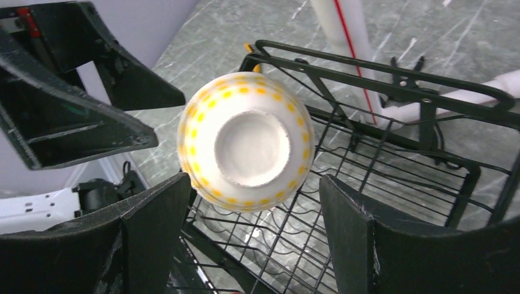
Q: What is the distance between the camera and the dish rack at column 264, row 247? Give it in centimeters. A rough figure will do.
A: 46cm.
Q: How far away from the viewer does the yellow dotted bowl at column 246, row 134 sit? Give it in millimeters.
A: 176mm.
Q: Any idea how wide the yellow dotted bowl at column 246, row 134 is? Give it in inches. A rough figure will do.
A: 4in.
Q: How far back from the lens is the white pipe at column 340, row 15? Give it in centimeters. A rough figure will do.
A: 14cm.
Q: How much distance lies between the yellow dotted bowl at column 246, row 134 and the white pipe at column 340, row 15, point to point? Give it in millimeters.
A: 89mm.
